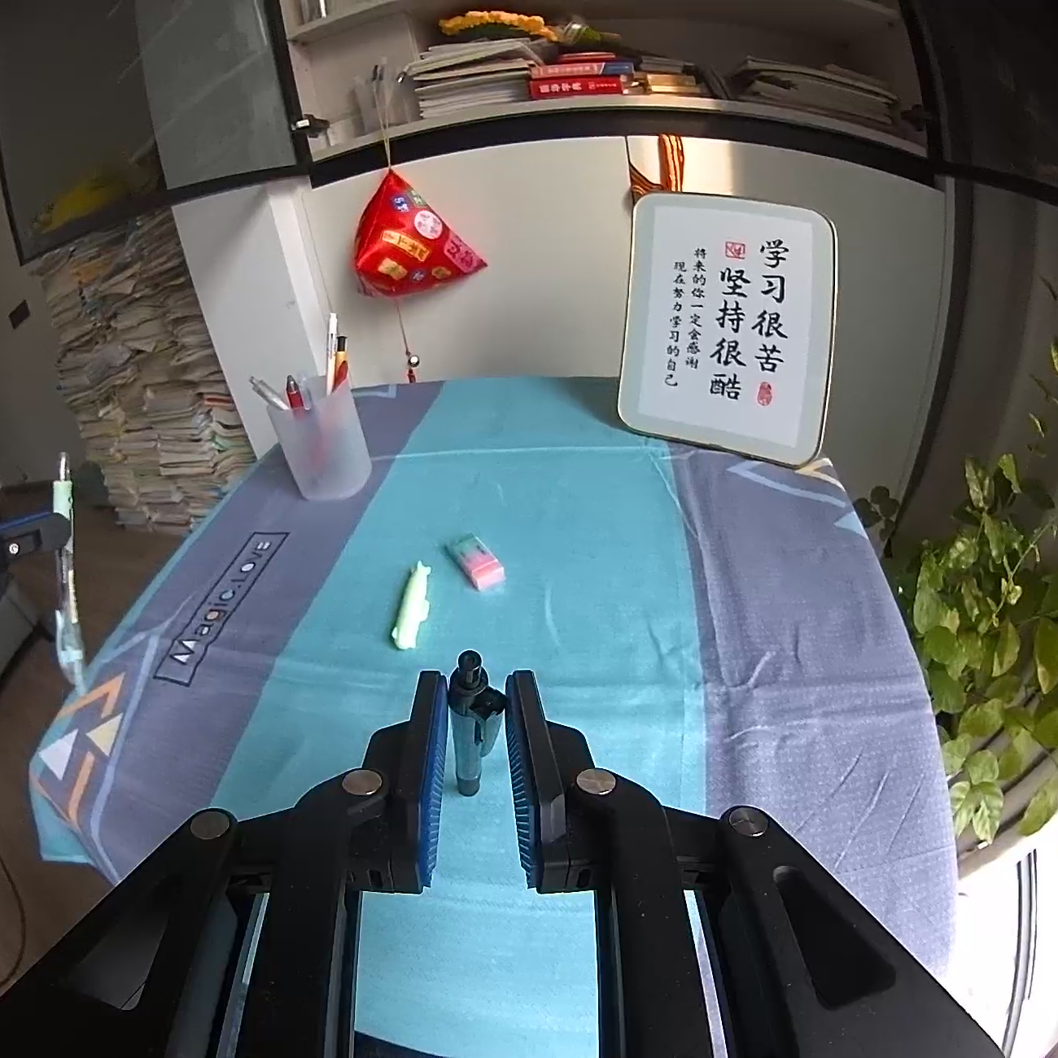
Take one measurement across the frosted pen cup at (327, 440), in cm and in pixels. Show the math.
Actual span ≈ 7.2 cm
Edges: (284, 456), (362, 428)
Apparent span = sqrt((362 - 284)^2 + (456 - 428)^2) = 83 px
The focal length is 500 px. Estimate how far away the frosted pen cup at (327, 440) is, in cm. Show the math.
Depth = focal length * actual span / apparent span = 500 * 7.2 / 83 = 43.4 cm
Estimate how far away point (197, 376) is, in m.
0.987
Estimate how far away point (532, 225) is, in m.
0.612
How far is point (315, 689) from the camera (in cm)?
27.8
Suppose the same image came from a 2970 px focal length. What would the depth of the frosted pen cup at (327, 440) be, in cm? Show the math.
Depth = focal length * actual span / apparent span = 2970 * 7.2 / 83 = 257.6 cm
